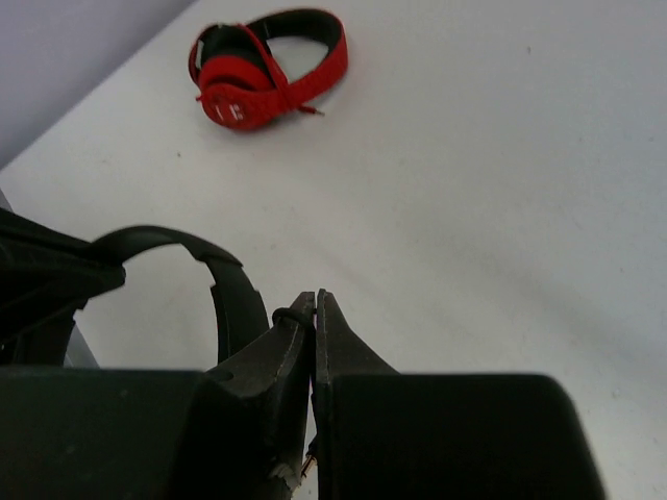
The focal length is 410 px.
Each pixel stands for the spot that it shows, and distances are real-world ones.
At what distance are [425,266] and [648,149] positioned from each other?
20.9cm

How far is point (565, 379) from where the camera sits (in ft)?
0.932

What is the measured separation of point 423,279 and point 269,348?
0.884 feet

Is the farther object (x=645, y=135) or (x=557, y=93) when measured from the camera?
(x=557, y=93)

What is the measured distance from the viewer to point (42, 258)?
18.5 cm

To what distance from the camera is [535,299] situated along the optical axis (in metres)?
0.313

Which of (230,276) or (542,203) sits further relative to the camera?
(542,203)

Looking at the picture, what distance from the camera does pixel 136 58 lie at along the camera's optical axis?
0.629m

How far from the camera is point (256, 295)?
16.9cm

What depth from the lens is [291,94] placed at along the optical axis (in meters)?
0.426

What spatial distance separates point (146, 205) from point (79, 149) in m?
0.185

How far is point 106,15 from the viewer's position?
0.602 metres

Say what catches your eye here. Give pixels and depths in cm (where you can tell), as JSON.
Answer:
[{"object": "thin dark cable", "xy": [281, 314]}, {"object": "headband", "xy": [237, 296], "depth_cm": 16.1}]

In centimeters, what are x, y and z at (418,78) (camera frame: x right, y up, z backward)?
(9.2, 19.4, -44.4)

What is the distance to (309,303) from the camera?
13.2cm

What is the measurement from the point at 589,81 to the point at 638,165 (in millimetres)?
101

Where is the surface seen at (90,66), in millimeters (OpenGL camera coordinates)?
(-377, 294, -625)

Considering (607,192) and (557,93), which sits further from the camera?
(557,93)
